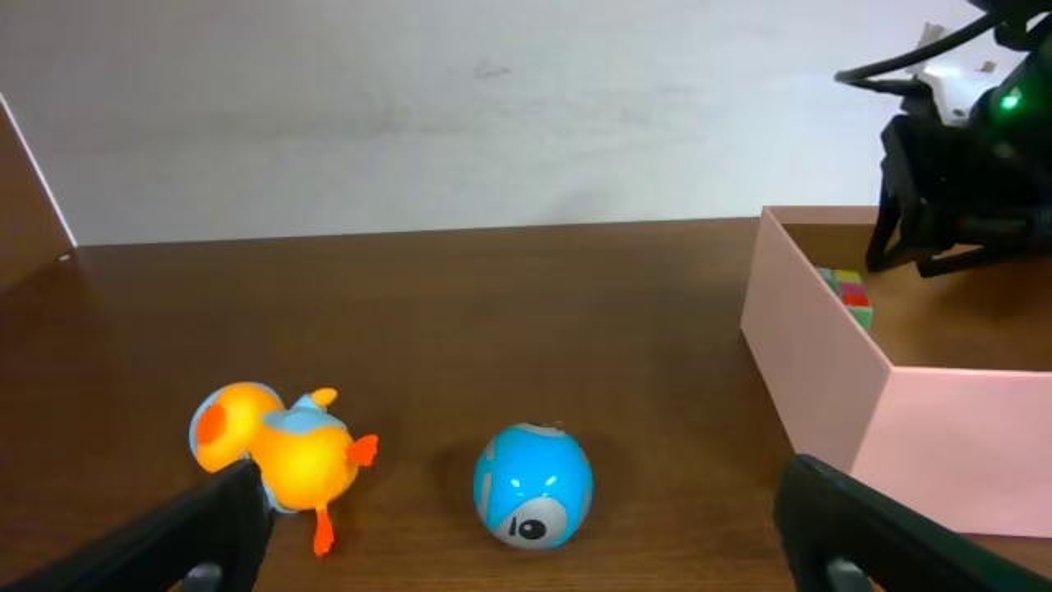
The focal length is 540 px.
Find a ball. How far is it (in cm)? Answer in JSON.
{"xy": [531, 467], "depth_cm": 24.4}
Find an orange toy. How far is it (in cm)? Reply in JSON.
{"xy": [298, 443], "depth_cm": 27.2}
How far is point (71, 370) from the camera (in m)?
0.419
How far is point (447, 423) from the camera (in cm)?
34.9
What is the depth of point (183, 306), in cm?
49.9
